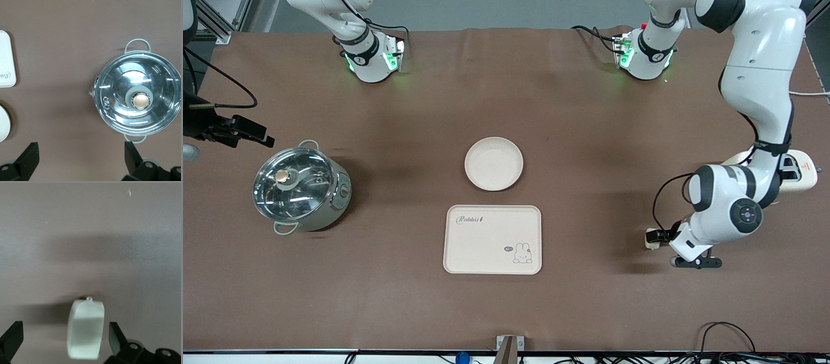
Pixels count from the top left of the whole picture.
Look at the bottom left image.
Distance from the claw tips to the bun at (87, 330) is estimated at 2.4cm.
